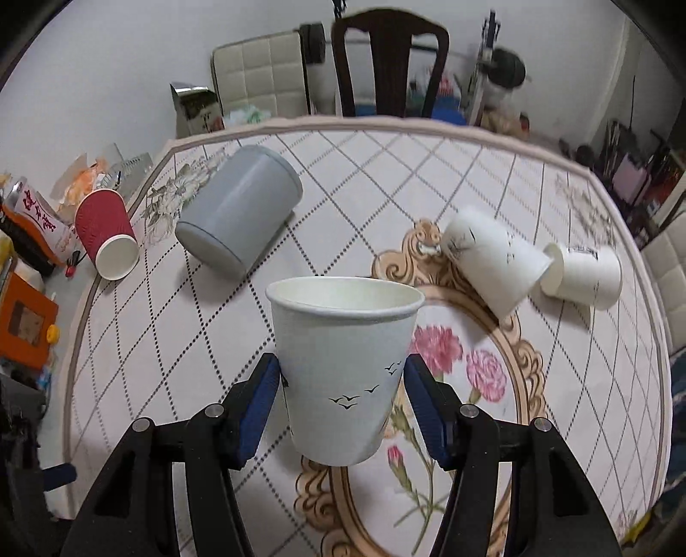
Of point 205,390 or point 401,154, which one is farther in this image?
point 401,154

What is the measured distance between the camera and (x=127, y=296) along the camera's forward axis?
23.5 centimetres

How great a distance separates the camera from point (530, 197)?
0.933ft

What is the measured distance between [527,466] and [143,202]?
0.481 meters

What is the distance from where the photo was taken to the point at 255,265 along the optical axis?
244mm

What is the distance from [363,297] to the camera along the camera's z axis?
0.450ft

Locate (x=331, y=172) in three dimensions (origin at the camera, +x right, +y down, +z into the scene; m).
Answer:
(-0.011, -0.145, 0.301)

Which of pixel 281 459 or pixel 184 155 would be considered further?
pixel 184 155

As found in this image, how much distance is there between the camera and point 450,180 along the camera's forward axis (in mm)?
294

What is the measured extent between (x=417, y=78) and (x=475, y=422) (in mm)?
2027

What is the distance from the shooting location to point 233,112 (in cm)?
79.3

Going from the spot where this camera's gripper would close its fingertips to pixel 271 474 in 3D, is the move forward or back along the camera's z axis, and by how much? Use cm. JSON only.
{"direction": "forward", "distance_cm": 3.0}

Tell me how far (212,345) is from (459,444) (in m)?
0.208

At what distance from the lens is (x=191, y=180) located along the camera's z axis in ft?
1.046

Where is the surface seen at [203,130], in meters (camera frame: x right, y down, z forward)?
(-0.463, -0.543, 0.681)

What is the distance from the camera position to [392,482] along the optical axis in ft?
0.508

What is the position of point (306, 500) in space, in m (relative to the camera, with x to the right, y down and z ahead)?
(-0.026, 0.155, 0.150)

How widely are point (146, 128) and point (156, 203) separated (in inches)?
21.37

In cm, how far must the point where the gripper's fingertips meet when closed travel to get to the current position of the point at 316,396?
3.3

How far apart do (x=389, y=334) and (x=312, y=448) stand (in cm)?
7.5

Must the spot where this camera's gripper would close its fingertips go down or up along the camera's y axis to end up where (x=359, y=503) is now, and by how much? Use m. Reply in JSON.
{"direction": "down", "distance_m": 0.120}

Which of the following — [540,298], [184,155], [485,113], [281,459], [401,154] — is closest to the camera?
[281,459]

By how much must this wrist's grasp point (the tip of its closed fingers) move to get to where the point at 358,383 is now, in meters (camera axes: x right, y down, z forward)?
(0.005, -0.002, -0.036)

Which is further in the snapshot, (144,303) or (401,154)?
(401,154)

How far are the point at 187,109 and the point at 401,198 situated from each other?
0.801 metres

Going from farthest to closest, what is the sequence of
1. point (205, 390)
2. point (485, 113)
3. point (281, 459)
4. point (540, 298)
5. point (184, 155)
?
point (485, 113) > point (184, 155) > point (540, 298) > point (205, 390) > point (281, 459)

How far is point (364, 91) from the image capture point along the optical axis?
164.2cm
